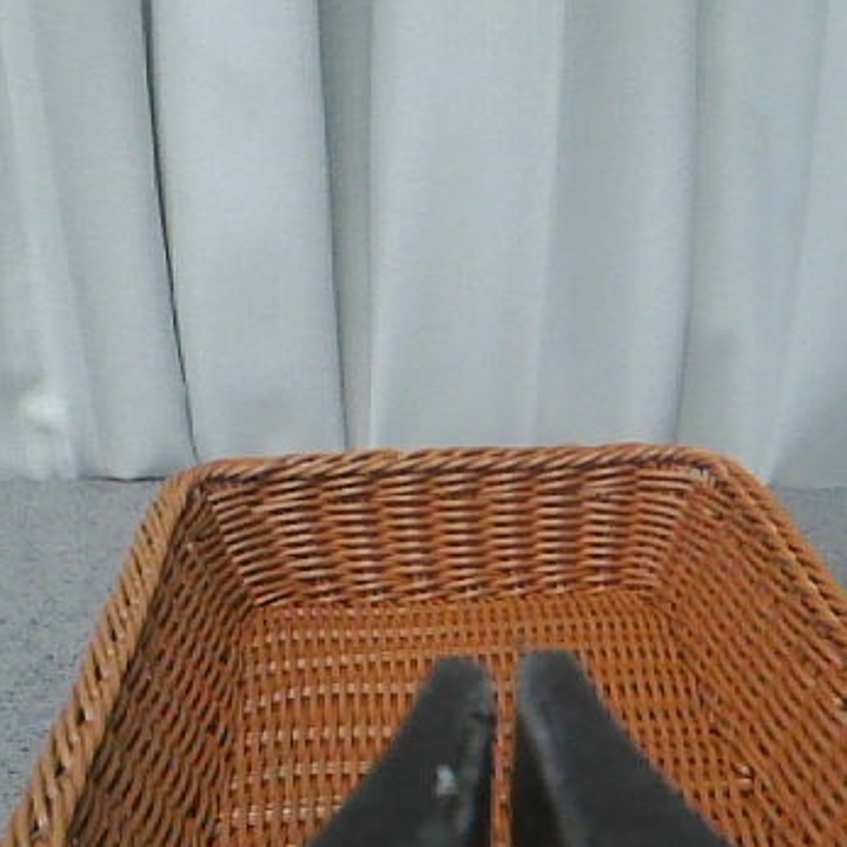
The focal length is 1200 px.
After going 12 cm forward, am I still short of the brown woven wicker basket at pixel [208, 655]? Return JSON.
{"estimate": true}
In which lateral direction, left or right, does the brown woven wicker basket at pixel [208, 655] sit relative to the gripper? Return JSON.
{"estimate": "left"}
